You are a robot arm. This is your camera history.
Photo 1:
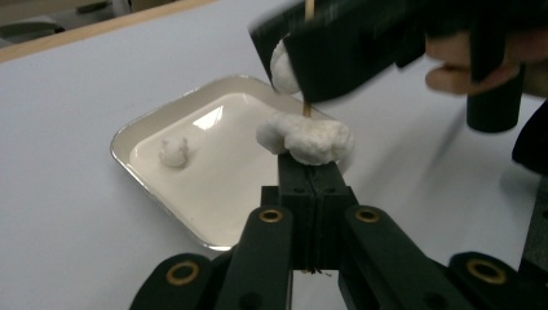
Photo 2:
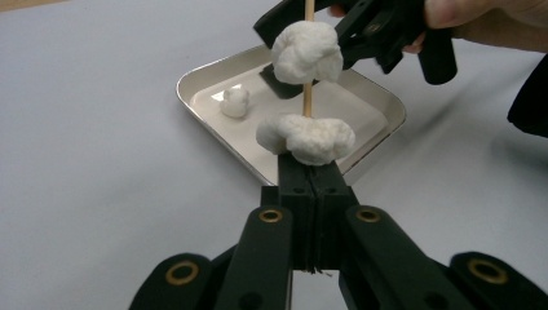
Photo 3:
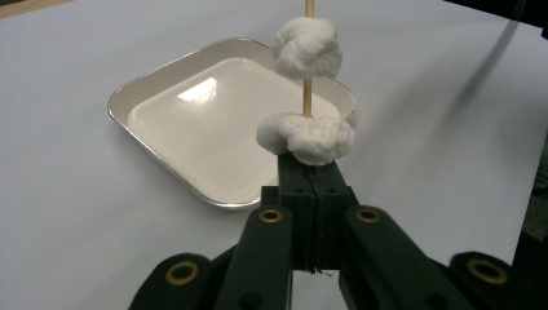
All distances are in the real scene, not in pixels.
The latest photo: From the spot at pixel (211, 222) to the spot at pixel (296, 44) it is 11.8 cm.
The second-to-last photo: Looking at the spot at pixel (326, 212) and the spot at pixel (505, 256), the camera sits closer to the spot at pixel (326, 212).
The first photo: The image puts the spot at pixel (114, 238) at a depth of 18.1 cm.
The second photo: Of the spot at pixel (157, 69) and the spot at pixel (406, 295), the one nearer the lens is the spot at pixel (406, 295).
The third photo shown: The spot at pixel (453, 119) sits 24.5 cm from the camera.
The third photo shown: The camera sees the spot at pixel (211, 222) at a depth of 16.9 cm.
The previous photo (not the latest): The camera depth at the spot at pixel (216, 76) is 25.0 cm.
